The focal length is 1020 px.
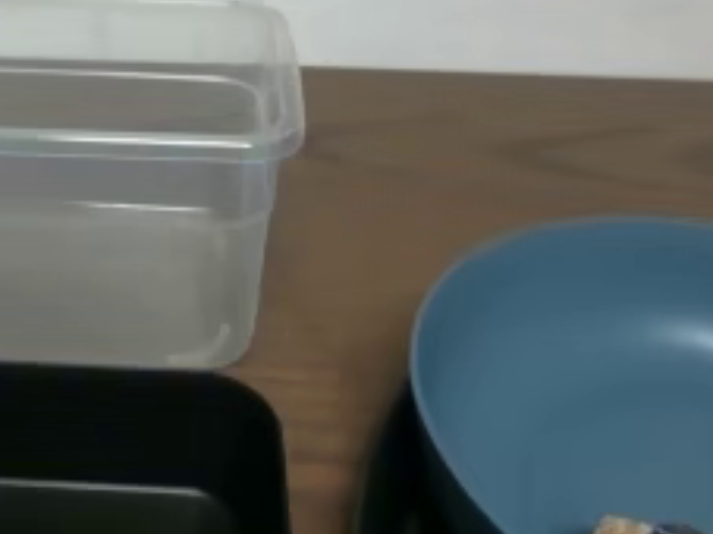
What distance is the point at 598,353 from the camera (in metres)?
0.39

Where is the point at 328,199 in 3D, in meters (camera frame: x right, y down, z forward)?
(-0.015, -0.032, 0.484)

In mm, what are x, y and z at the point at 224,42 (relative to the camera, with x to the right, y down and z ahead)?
(-54, -91, 409)

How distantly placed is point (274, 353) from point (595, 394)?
0.11 m

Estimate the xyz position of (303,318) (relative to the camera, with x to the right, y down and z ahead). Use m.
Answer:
(-0.023, 0.020, 0.405)

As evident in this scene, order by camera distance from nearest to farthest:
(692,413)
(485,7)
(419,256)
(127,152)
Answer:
(127,152) < (692,413) < (419,256) < (485,7)

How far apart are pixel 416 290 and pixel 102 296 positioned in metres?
0.14

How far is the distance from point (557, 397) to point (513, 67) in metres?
0.31

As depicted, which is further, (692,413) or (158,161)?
(692,413)

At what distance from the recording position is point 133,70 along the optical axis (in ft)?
1.35

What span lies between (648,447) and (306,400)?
112 mm

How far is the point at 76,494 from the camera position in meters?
0.31

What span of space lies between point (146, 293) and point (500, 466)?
0.13 m

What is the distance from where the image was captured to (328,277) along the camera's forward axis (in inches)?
16.96

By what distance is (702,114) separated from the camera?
61.2cm

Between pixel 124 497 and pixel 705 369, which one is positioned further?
pixel 705 369

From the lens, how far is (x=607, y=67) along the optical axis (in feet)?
2.11

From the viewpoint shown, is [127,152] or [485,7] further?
[485,7]

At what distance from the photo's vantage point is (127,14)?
0.40m

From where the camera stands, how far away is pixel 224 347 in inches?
14.50

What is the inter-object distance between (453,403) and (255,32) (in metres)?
0.17

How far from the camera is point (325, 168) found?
0.51 meters

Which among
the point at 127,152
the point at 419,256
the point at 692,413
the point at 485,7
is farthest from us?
the point at 485,7
